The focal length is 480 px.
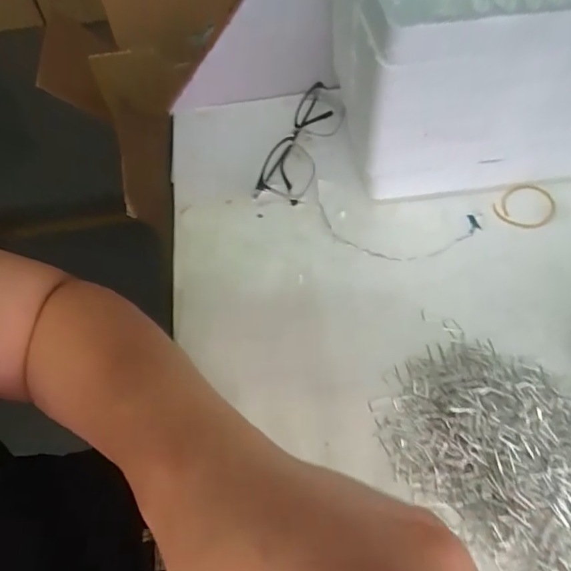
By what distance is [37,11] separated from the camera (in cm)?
169.3

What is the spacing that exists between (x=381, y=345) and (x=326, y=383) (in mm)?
48

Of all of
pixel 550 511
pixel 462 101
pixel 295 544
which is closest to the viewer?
pixel 295 544

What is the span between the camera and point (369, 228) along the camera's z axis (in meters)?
0.394

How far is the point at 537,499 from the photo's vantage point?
267 mm

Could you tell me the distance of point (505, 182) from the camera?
398mm

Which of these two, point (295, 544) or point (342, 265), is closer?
point (295, 544)

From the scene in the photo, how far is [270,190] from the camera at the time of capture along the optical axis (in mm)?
403

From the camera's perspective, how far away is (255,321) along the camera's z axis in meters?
0.358

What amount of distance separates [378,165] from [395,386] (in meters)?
0.166

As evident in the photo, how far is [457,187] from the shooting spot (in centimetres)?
39.7

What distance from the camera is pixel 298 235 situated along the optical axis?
395 millimetres

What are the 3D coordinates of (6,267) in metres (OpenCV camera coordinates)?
(-0.163, -0.010, 0.282)

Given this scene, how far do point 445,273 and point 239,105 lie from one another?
0.268 metres

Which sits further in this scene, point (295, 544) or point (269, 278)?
point (269, 278)

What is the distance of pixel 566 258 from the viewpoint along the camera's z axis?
37.0cm

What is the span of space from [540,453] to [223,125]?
16.25 inches

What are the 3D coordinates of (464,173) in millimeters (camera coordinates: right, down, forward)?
(143, -89, 386)

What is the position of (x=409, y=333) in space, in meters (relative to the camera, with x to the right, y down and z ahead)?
(0.087, 0.033, 0.339)

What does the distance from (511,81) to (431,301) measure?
156mm

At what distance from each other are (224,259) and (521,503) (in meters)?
0.259

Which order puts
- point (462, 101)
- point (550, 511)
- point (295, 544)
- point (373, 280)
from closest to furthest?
point (295, 544)
point (550, 511)
point (462, 101)
point (373, 280)

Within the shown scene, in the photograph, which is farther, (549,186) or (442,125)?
(549,186)
